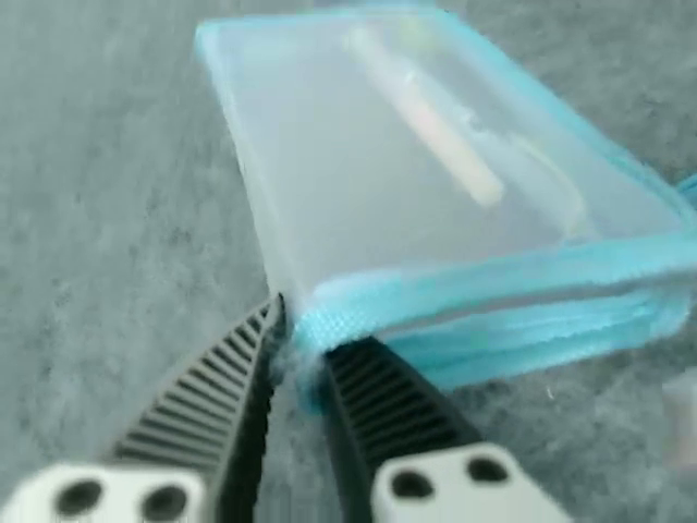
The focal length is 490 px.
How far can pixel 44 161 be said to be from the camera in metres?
0.307

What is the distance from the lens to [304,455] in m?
0.177

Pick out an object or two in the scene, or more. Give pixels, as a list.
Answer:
- teal binding [358,311]

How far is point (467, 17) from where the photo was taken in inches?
12.39

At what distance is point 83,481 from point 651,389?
6.88 inches

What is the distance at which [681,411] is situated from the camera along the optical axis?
165 millimetres

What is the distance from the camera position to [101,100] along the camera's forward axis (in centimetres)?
33.5

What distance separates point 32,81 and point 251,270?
0.893 ft

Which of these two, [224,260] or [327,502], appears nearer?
[327,502]

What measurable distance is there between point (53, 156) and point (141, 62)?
3.78 inches

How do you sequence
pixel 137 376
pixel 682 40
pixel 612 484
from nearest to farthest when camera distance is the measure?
pixel 612 484 < pixel 137 376 < pixel 682 40

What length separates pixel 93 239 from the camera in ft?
0.857

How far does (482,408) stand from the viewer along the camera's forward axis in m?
0.177

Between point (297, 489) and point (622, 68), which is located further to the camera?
point (622, 68)

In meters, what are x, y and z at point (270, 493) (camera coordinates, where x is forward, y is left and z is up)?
(0.173, 0.027, -0.081)

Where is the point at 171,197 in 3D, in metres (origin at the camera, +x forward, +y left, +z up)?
(0.268, 0.096, 0.035)

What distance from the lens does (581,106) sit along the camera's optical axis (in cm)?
25.4
